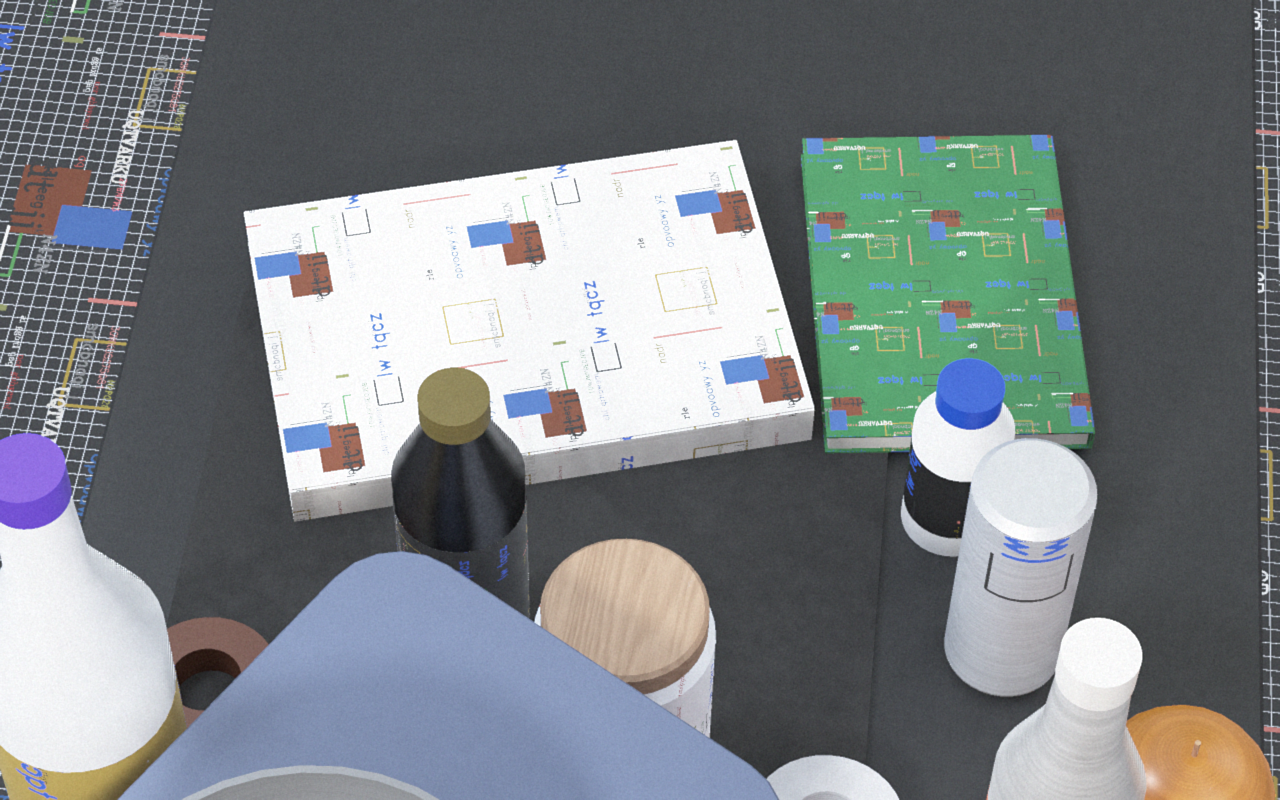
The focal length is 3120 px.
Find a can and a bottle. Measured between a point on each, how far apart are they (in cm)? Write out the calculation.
Can: pixel (1019, 565), depth: about 131.8 cm
Bottle: pixel (463, 488), depth: about 129.4 cm
Gap in the image plane: about 23.6 cm
Depth gap = 131.8 - 129.4 = 2.4 cm
Total distance = sqrt(gap in the image plane^2 + depth gap^2) = sqrt(23.6^2 + 2.4^2) = 23.7 cm
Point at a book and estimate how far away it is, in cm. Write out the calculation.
Pixel: (535, 302)
Edge pixels: (269, 366), (778, 286)
Size in the image = sqrt((778 - 269)^2 + (366 - 286)^2) = 515 px
True size: about 24.8 cm
Depth = focal length * true size / size in the image = 3120 * 24.8 / 515 = 150.2 cm
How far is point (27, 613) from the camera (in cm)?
115.1
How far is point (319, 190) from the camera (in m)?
1.58
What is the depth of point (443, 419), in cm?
126.9
